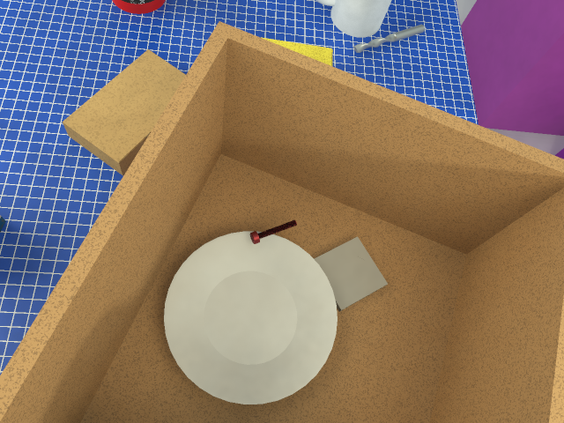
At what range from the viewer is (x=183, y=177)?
1.319 feet

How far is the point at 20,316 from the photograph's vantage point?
423 mm

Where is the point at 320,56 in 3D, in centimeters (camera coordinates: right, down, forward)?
(4.4, -17.6, 55.7)

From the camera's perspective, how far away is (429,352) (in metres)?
0.458

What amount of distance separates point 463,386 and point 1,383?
331mm

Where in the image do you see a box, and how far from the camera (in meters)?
(125, 111), 0.491 meters

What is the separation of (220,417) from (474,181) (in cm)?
28.7

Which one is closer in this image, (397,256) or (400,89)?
(397,256)

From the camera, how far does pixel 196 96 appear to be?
345 mm

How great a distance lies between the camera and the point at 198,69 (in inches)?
13.70

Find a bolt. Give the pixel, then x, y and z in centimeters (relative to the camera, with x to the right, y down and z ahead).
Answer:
[260,235], at (-2.0, 2.2, 45.2)

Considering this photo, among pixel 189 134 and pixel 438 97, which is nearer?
pixel 189 134

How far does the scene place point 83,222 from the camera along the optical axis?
466mm

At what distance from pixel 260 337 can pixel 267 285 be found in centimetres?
4.9

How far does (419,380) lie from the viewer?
1.466 ft

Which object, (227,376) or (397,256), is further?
(397,256)

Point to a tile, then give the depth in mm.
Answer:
(351, 273), 472 mm

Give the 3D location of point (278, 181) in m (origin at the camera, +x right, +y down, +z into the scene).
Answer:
(-0.004, -0.032, 0.511)

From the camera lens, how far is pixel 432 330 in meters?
0.468

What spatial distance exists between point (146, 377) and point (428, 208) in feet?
0.963
